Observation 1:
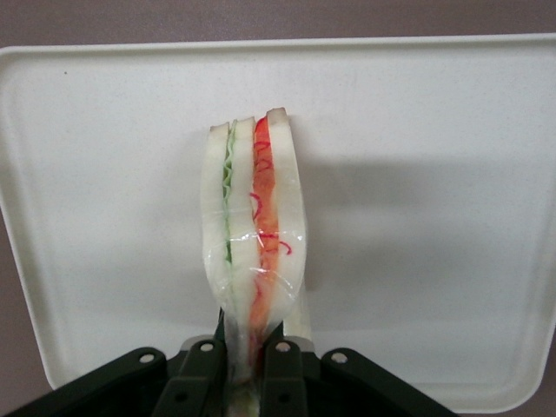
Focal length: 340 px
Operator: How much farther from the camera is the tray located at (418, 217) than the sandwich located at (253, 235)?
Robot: About 89 mm
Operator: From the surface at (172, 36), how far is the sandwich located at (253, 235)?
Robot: About 141 mm
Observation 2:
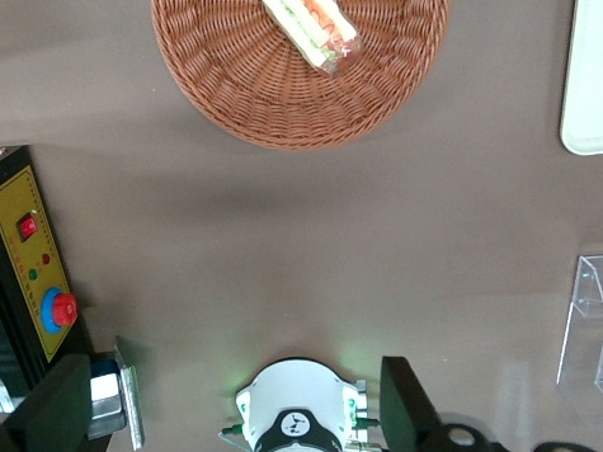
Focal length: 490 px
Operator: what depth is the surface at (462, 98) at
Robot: About 574 mm
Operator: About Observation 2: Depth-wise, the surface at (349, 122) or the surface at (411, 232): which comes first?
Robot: The surface at (349, 122)
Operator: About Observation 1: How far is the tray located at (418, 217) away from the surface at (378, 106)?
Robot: About 79 mm
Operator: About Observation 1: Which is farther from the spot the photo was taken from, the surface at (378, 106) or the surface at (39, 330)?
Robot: The surface at (39, 330)
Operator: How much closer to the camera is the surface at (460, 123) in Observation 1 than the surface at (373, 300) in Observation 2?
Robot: 497 mm
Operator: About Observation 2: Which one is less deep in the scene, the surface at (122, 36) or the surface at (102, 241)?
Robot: The surface at (122, 36)
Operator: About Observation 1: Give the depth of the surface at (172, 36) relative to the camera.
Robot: About 200 mm
